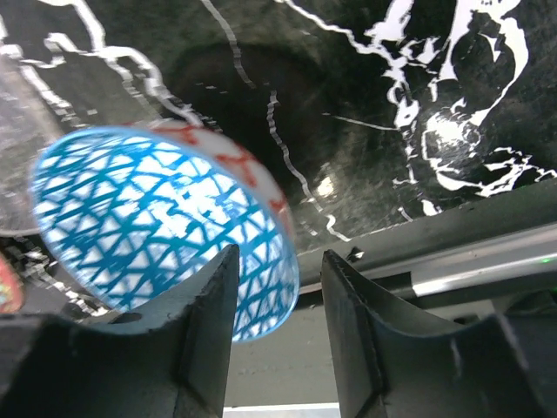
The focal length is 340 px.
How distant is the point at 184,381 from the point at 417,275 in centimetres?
16.3

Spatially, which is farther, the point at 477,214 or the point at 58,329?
the point at 477,214

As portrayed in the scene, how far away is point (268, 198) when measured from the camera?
0.119 metres

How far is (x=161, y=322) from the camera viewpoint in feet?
0.236

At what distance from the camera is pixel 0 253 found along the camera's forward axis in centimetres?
28.2

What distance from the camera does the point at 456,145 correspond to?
0.470ft

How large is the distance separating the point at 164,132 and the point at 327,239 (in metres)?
0.111

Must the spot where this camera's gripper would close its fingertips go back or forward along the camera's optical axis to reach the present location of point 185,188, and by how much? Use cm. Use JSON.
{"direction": "forward", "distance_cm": 3.3}

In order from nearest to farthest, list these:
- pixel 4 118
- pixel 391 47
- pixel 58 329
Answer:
pixel 58 329 → pixel 391 47 → pixel 4 118

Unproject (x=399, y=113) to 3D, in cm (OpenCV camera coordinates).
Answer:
(4.9, -4.1, 14.1)

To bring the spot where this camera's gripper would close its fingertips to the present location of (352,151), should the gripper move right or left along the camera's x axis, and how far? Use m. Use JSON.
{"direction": "right", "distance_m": 0.034}

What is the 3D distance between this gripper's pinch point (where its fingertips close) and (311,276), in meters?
0.071

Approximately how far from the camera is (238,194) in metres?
0.176

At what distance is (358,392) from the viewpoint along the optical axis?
0.254 ft

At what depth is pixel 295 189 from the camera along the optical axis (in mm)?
177

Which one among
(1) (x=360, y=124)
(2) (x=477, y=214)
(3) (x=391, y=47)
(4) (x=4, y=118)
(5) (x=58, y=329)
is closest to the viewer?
(5) (x=58, y=329)

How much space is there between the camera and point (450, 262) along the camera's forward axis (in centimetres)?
19.0

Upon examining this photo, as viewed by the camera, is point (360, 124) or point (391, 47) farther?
point (360, 124)

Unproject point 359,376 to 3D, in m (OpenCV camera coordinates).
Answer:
(0.017, 0.037, 0.076)

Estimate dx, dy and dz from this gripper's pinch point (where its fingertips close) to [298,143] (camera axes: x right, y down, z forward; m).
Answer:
(0.010, -0.052, 0.011)

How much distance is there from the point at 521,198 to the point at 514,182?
0.054 ft

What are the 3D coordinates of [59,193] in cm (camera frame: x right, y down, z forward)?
(-9.5, -0.8, 14.5)

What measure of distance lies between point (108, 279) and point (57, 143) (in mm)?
84

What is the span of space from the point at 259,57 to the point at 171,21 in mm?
40

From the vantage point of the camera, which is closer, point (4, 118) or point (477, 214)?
point (477, 214)

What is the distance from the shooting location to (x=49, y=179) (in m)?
0.135

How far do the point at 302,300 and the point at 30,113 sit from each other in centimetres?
19.6
